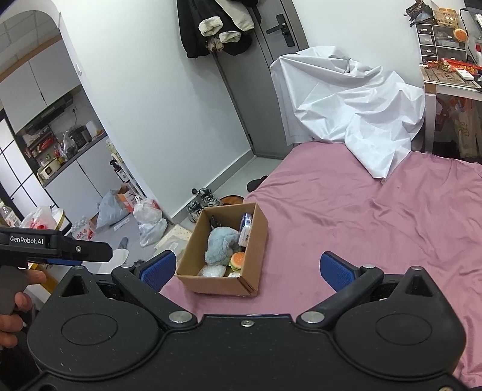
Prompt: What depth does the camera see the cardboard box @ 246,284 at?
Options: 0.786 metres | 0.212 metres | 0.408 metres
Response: 0.408 metres

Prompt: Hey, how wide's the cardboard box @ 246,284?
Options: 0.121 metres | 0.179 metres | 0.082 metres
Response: 0.179 metres

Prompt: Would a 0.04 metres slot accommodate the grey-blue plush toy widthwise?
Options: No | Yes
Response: No

